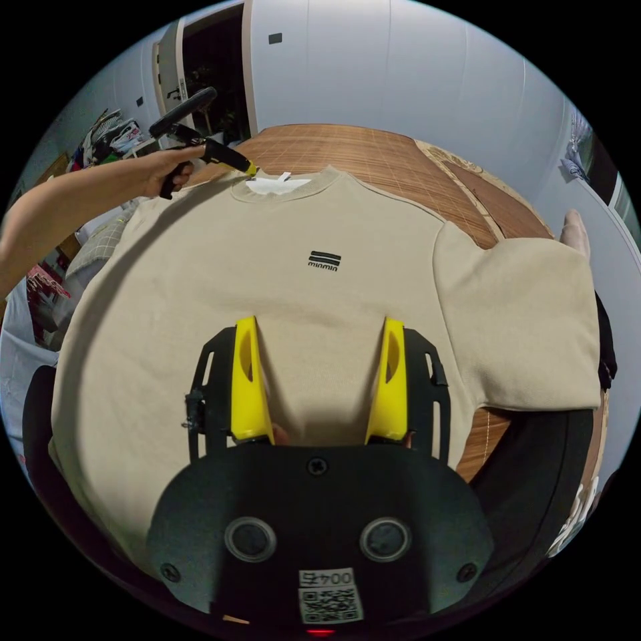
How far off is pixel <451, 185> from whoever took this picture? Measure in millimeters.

The depth is 371 millimeters.

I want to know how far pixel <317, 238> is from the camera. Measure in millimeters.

I'd say 226 millimeters.

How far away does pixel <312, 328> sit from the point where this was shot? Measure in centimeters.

The camera is 17.3 centimeters from pixel <312, 328>.

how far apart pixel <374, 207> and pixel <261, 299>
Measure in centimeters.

Roughly 23.2 centimeters in a straight line.

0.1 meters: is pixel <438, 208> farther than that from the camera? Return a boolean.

true

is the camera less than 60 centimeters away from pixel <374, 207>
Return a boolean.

true

